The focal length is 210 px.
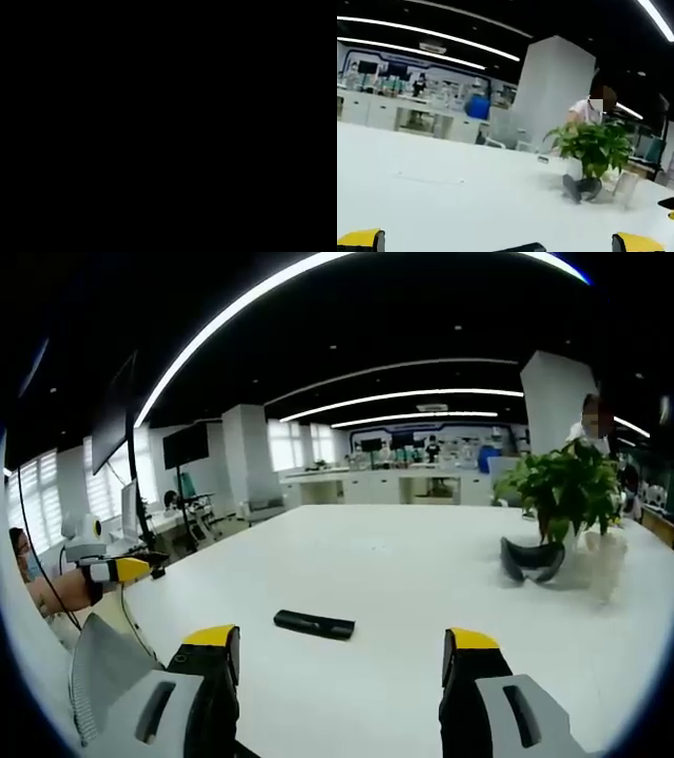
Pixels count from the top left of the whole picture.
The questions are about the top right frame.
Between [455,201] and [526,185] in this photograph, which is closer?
[455,201]

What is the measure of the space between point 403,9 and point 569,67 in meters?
2.144

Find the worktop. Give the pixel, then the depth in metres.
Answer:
[423, 193], 0.501 metres

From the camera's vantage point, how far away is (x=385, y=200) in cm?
40.7

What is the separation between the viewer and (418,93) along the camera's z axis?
121.44 inches

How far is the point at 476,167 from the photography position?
823 millimetres

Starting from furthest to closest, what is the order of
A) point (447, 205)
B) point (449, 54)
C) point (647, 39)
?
point (449, 54), point (647, 39), point (447, 205)

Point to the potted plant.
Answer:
[596,146]

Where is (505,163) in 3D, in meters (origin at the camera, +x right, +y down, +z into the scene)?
(0.003, 0.178, 0.981)

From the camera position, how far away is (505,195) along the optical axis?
24.52 inches

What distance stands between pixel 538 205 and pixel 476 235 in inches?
10.61

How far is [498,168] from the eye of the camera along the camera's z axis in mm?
878

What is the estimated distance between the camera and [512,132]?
7.164 feet

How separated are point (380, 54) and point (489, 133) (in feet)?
8.198

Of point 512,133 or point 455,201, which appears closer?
point 455,201

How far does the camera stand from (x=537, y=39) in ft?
8.064

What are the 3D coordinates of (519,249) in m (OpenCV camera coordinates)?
(0.029, 0.240, 0.349)

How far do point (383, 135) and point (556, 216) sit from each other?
831mm

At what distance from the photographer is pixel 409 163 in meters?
0.668
